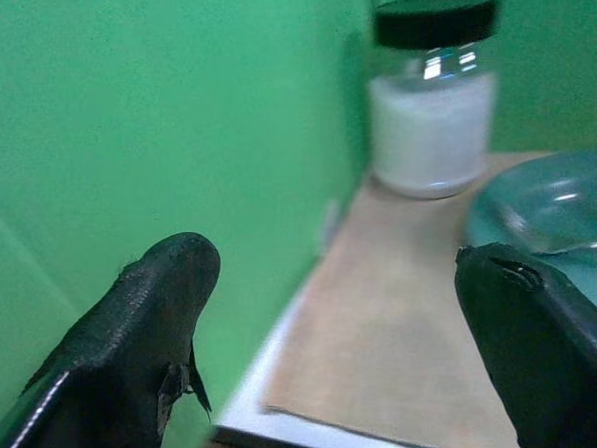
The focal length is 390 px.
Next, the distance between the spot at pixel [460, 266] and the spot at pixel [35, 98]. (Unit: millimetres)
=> 137 mm.
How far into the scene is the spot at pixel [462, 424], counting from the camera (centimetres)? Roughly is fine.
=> 18 cm.
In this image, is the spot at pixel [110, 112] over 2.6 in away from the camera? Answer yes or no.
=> Yes.
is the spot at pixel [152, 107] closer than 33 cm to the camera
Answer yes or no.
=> Yes.
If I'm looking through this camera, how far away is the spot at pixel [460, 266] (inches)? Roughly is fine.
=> 4 in.
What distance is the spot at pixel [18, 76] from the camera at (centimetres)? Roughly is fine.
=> 12 cm.
